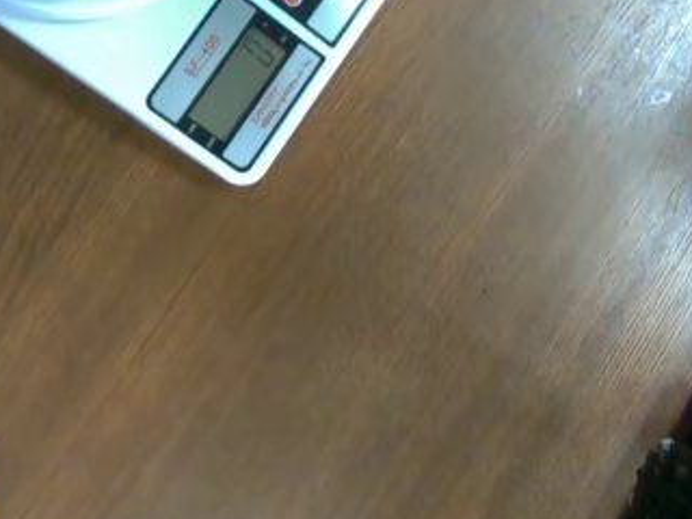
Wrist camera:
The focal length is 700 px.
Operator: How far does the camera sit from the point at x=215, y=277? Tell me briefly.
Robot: Estimated at 33.4 cm.
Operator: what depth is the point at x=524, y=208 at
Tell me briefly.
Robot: 36.1 cm.
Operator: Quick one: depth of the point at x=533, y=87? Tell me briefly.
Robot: It's roughly 36.2 cm from the lens.
